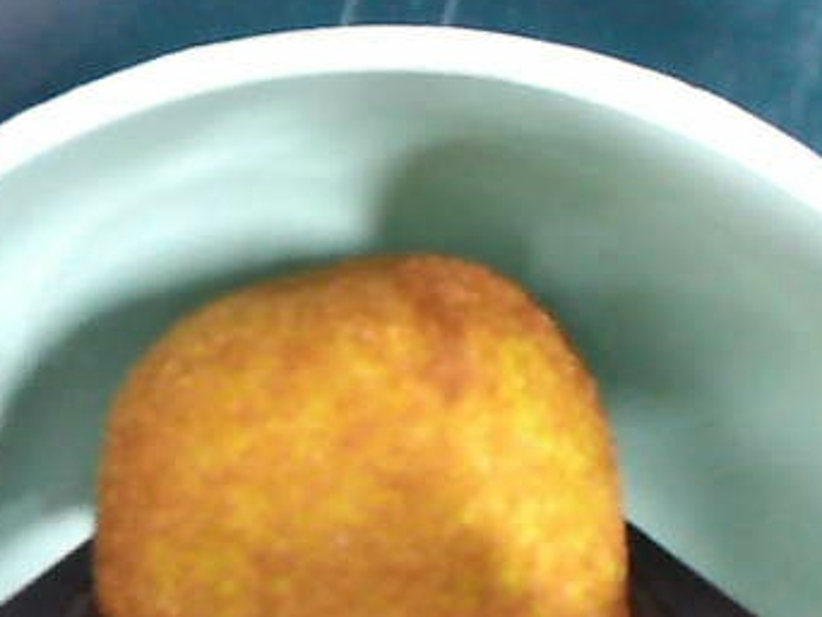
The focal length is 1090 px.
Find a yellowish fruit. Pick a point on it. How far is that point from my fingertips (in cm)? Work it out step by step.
Where the fingertips would meet: at (375, 556), depth: about 12.3 cm
Yellowish fruit: at (364, 562), depth: about 8.7 cm
Ahead = object depth - fingertip depth = 8.7 - 12.3 = -3.6 cm
Right of the fingertips: about -0.1 cm
Down from the fingertips: about -0.8 cm
Straight-line distance = sqrt(ahead^2 + right^2 + down^2) = sqrt((-3.6)^2 + (-0.1)^2 + (-0.8)^2) = 3.7 cm
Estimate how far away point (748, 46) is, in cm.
14.1
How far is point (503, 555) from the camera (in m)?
0.09
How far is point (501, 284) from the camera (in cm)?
10.4
